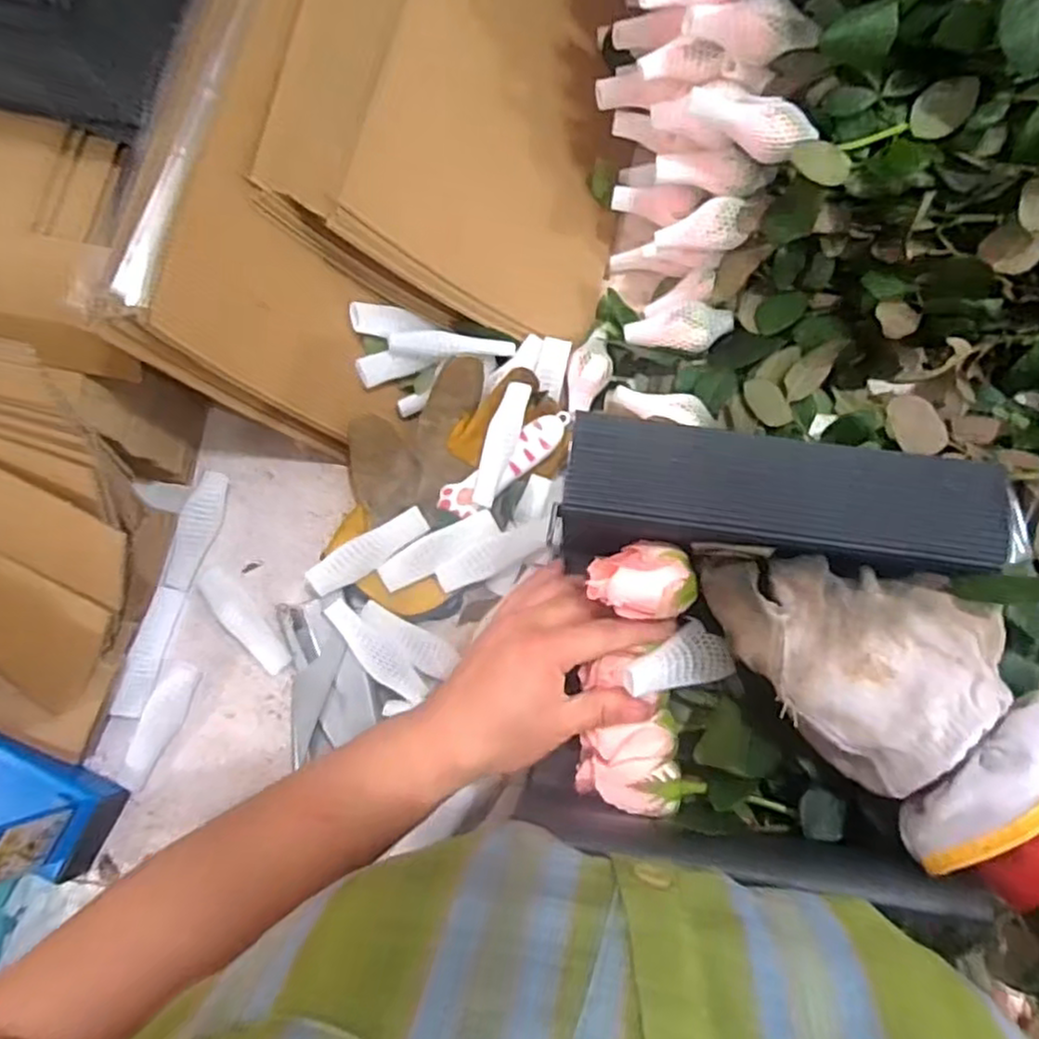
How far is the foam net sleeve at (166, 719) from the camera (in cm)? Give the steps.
Edge pixels: (190, 664), (128, 788)
Physical size ~ 9.9 cm
Size in the image = sqrt((190 - 128)**2 + (788 - 664)**2) = 139 px
Focal length ~ 720 px
Distance = focal length * physical size / size in the image = 720 * 9.9 / 139 = 51.3 cm
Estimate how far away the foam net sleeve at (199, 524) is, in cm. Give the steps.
Edge pixels: (218, 472), (174, 590)
Physical size ~ 9.5 cm
Size in the image = sqrt((218 - 174)**2 + (590 - 472)**2) = 126 px
Distance = focal length * physical size / size in the image = 720 * 9.5 / 126 = 54.3 cm
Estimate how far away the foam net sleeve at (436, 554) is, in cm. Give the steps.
Edge pixels: (383, 585), (491, 513)
Physical size ~ 9.4 cm
Size in the image = sqrt((491 - 383)**2 + (585 - 513)**2) = 130 px
Distance = focal length * physical size / size in the image = 720 * 9.4 / 130 = 52.1 cm
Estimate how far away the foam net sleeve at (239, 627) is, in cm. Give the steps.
Edge pixels: (203, 570), (287, 671)
Physical size ~ 9.7 cm
Size in the image = sqrt((287 - 203)**2 + (671 - 570)**2) = 131 px
Distance = focal length * physical size / size in the image = 720 * 9.7 / 131 = 53.3 cm
